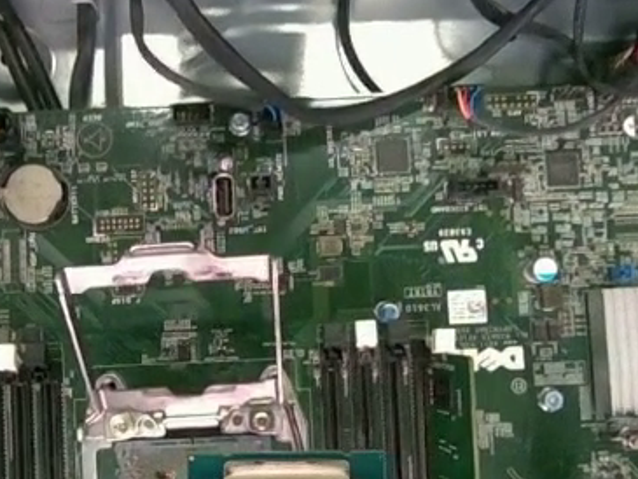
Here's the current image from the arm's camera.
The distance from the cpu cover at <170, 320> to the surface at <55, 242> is 4.8 cm.
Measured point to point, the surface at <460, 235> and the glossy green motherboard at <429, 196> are 1.7 cm apart.
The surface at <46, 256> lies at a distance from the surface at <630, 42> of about 21.6 cm.
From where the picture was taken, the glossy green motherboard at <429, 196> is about 24.3 cm away.
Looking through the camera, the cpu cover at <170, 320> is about 23.0 cm away.
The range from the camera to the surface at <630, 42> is 25.7 cm.
